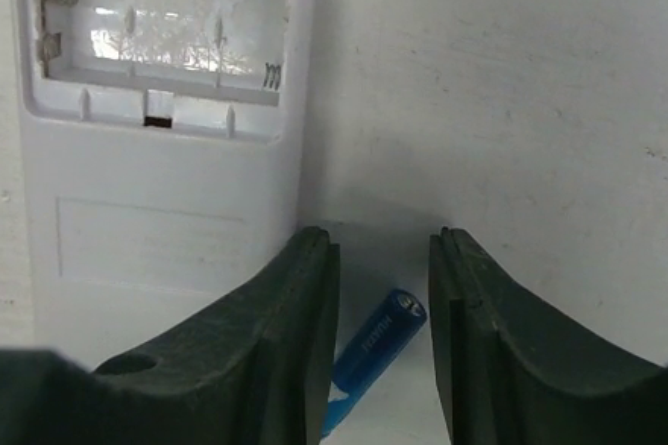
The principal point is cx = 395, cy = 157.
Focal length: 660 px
Prompt: Please provide the x, y, z coordinates, in cm, of the remote control in a frame centered at the closed fingertips of the gripper and aligned with the camera (x right, y down, z forward).
Response: (-4.3, -0.9, -2.0)

Prompt: What is the 3D position of the blue battery relative to the camera, given as x, y, z in cm with axes x right, y down, z forward?
Response: (-0.4, 4.4, 15.4)

